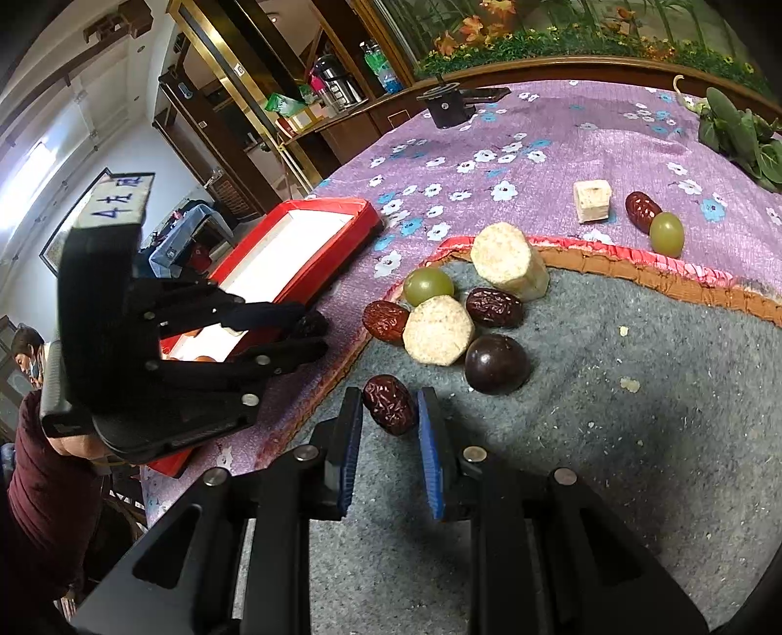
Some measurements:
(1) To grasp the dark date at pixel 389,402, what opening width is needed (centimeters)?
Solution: approximately 1.7 centimeters
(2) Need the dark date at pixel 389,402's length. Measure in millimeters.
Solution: approximately 25 millimeters
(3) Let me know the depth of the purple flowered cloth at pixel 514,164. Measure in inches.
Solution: approximately 8.9 inches
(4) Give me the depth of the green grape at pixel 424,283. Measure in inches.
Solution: approximately 5.7 inches
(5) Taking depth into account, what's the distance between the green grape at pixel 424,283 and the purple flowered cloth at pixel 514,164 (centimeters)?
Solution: approximately 17.5 centimeters
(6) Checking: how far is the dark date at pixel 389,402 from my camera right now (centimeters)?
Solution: approximately 11.3 centimeters
